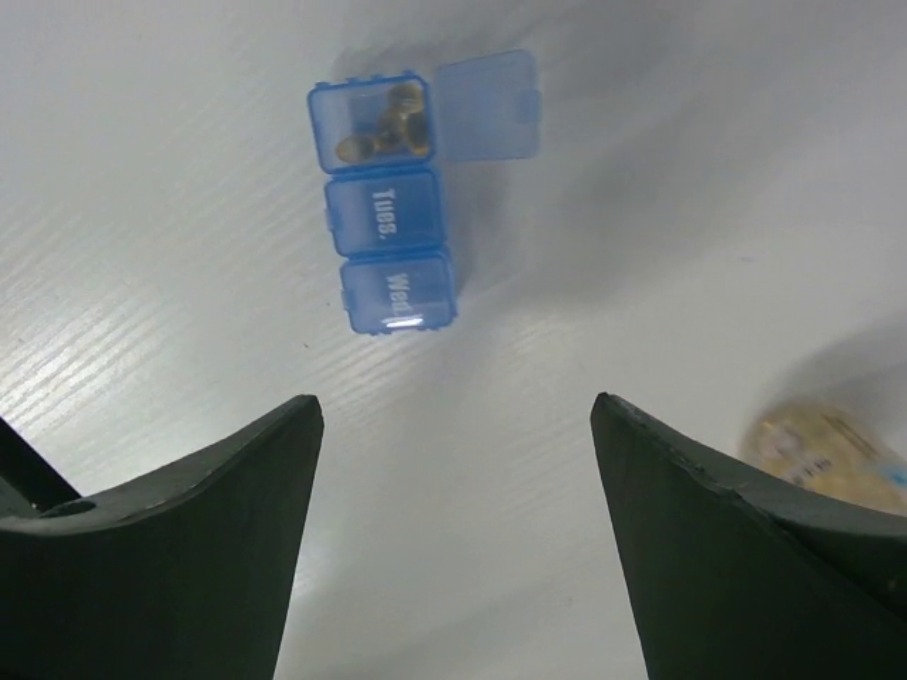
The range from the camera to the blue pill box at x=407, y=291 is 196 mm.
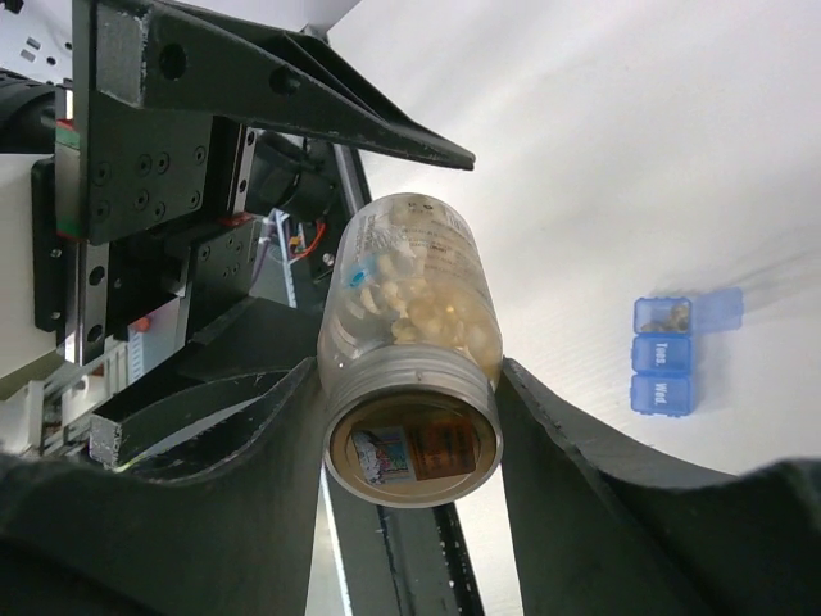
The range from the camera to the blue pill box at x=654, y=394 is 352 mm.
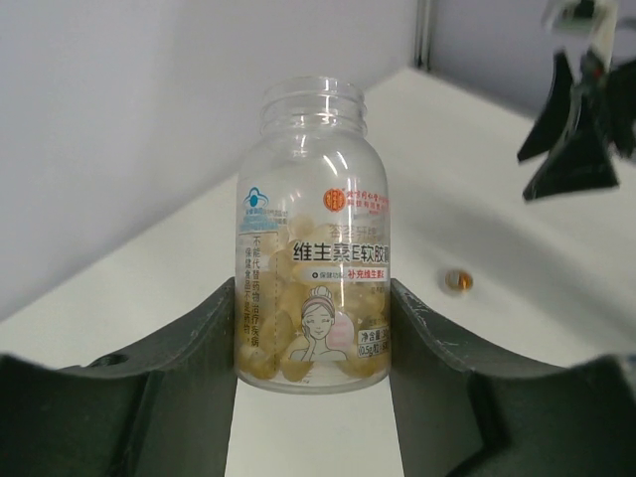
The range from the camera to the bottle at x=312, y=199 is 110 mm.
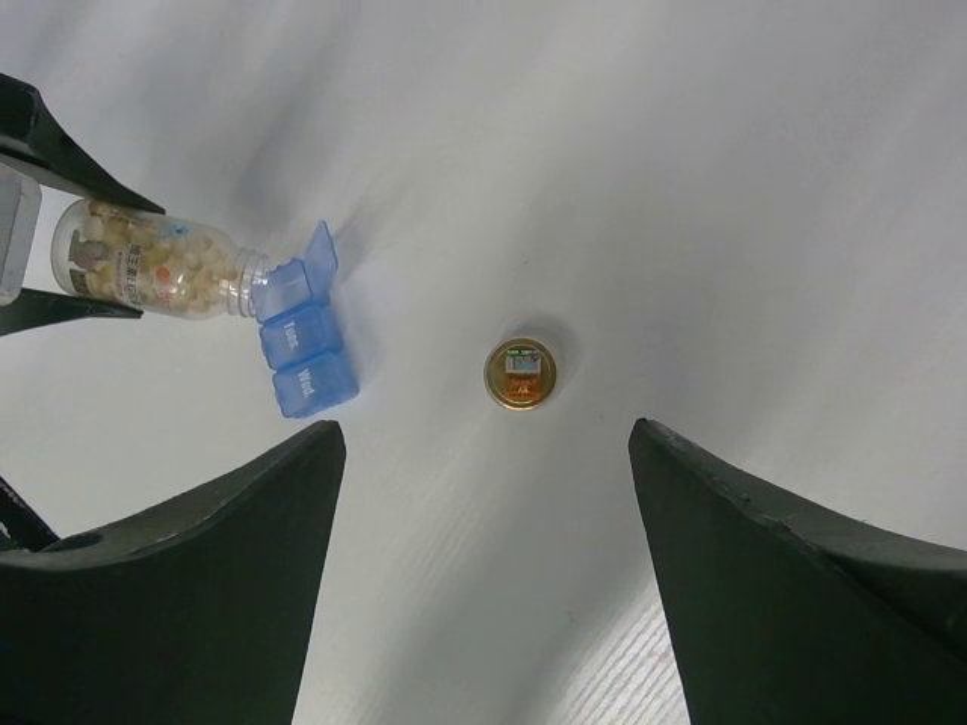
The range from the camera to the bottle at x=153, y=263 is 286 mm.
